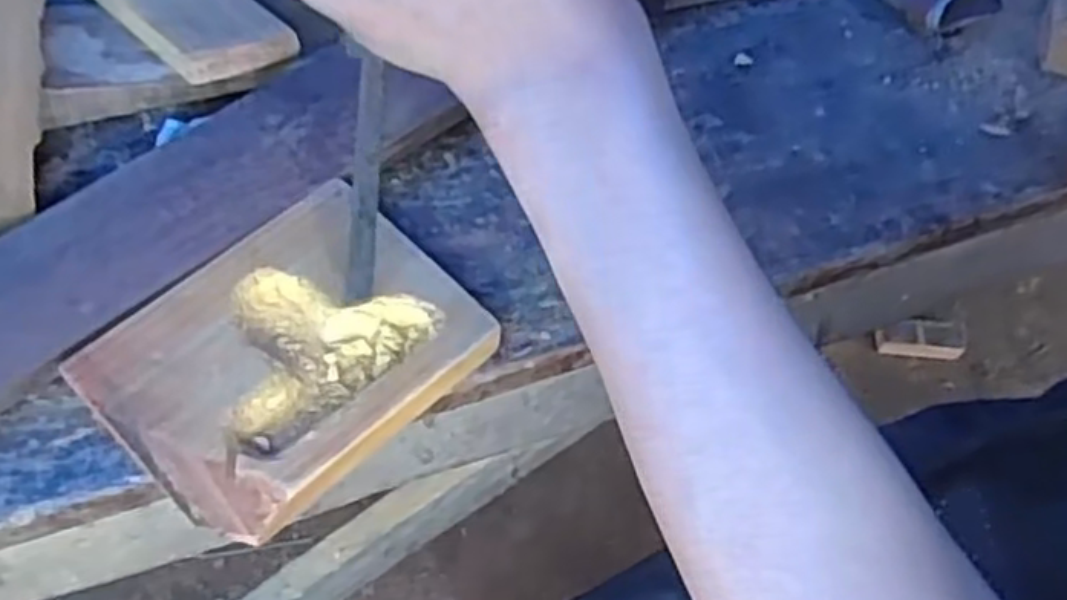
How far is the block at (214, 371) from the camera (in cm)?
41.5
